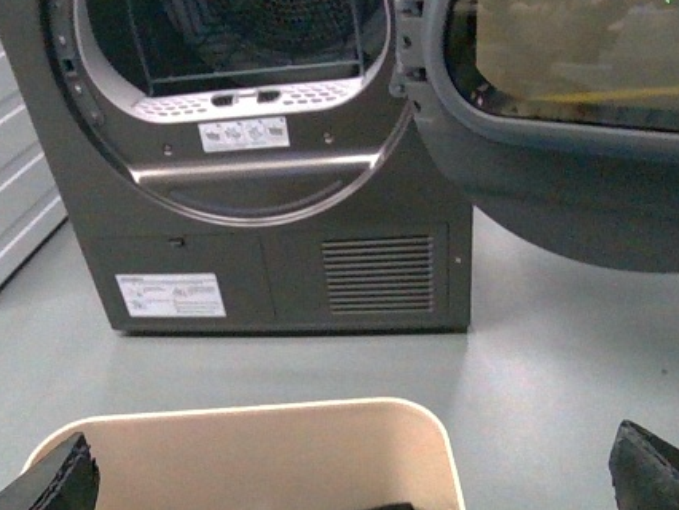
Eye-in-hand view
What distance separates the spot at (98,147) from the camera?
Approximately 863 millimeters

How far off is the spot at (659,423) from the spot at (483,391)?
Approximately 208 millimeters

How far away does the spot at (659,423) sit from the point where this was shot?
Approximately 783 millimeters

